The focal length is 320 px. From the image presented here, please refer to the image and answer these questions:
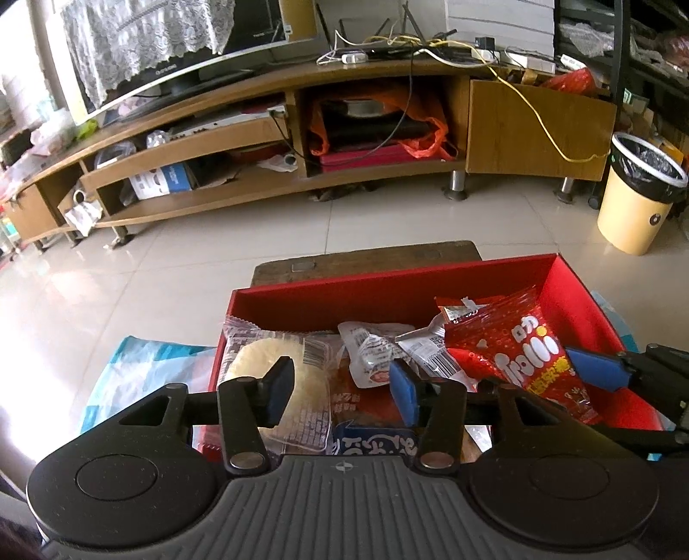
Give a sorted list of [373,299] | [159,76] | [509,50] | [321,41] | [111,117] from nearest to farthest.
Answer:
1. [373,299]
2. [509,50]
3. [159,76]
4. [321,41]
5. [111,117]

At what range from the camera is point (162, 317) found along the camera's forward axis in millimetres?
686

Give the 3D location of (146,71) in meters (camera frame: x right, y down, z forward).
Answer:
(-0.589, -0.658, 0.653)

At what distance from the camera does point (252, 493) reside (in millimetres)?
49

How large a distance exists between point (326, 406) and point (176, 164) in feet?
2.835

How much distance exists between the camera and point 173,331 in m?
0.654

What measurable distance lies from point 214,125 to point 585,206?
106.7 cm

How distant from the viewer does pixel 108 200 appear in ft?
2.680

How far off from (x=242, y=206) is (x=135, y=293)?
1.364 ft

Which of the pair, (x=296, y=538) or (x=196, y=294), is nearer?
(x=296, y=538)

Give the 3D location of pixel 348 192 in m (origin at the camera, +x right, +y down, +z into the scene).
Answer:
(0.015, -0.285, 0.901)

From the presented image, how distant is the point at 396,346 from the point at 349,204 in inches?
28.04

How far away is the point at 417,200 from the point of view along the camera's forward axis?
84.9 cm

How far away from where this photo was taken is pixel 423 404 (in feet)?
0.311

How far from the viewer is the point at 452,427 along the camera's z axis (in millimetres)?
72

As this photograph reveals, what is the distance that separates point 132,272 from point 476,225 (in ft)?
3.235

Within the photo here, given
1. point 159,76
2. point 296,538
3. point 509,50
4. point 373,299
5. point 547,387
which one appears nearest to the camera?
point 296,538

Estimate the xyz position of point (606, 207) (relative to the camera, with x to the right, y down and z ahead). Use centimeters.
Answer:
(72.7, -23.2, 64.4)

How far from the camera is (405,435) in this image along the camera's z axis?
18.2cm

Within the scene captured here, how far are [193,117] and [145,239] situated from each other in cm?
45.7

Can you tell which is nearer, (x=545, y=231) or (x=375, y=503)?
(x=375, y=503)

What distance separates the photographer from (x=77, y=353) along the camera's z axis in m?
0.644

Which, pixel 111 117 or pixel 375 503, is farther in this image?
pixel 111 117
